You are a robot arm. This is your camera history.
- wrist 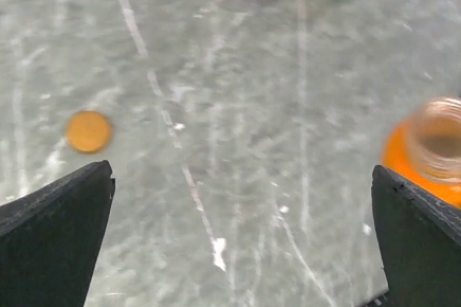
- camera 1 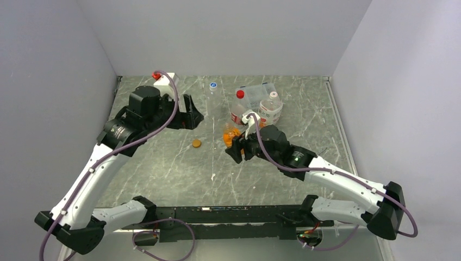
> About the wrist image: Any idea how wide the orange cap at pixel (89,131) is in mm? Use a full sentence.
The orange cap at pixel (89,131) measures 41mm across.
